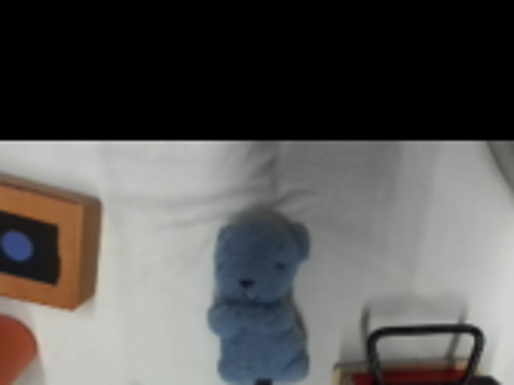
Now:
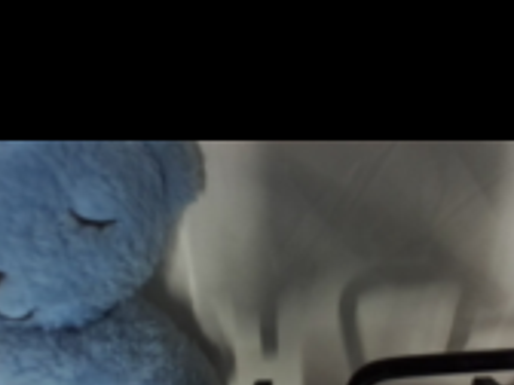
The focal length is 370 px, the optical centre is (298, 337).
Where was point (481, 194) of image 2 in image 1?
[424, 262]
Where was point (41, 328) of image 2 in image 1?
[258, 302]
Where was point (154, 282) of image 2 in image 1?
[278, 293]
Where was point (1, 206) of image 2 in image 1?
[256, 258]
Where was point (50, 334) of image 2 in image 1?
[261, 305]
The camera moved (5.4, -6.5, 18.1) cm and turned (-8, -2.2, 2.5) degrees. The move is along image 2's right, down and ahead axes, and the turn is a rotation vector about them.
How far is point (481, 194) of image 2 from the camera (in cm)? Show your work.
In image 1: (424, 262)
Lens distortion: small
Corrected for the turn = (424, 262) rotated by (8, 2.2, -2.5) degrees = (441, 199)
Disparity in x = 441 - 481 = -40 px
Pixels from centre = 441 - 298 = 143 px
Depth = (focal length * move right - pixels from centre * move ahead) / disparity = (370 * 5.4 - 143 * 18.1) / (-40) = (1998 - 2588.3) / (-40) = -590.3 / (-40) = 14.8 cm
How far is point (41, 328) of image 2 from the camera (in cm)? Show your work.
In image 1: (258, 302)
Lens distortion: small
Corrected for the turn = (258, 302) rotated by (8, 2.2, -2.5) degrees = (269, 251)
Disparity in x = 269 - 41 = 228 px
Pixels from centre = 269 - 298 = -29 px
Depth = (focal length * move right - pixels from centre * move ahead) / disparity = (370 * 5.4 - (-29) * 18.1) / 228 = (1998 - (-524.9)) / 228 = 2522.9 / 228 = 11.1 cm
